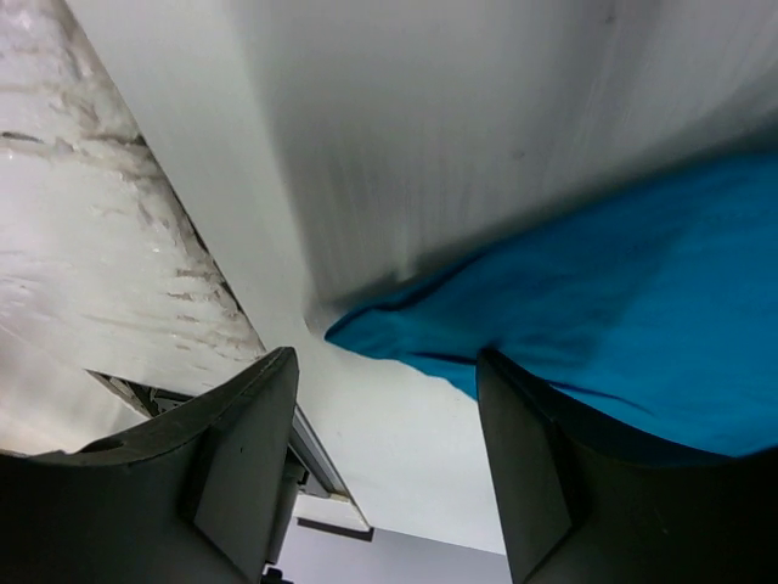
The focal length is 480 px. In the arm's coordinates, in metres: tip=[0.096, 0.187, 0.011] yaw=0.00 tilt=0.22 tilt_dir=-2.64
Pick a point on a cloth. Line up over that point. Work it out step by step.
Cloth: at (636, 301)
Spot straight below the gripper: (386, 348)
Offset right in the image ≈ 0.060 m
Offset up in the image ≈ 0.041 m
Image right, in the arm's axes = (cos(yaw), sin(yaw)) = (cos(0.00), sin(0.00)) = (1.000, 0.000)
Image up, in the arm's axes = (-sin(yaw), cos(yaw)) = (0.000, 1.000)
Move = offset right * image right + offset up * image up = 0.060 * (1.000, 0.000) + 0.041 * (0.000, 1.000) = (0.060, 0.041) m
New position = tip + move = (0.096, 0.187) + (0.060, 0.041) = (0.156, 0.228) m
Distance to move = sqrt(0.060^2 + 0.041^2) = 0.073 m
Lined up already (within 0.02 m)? 0.073 >= 0.02, so no
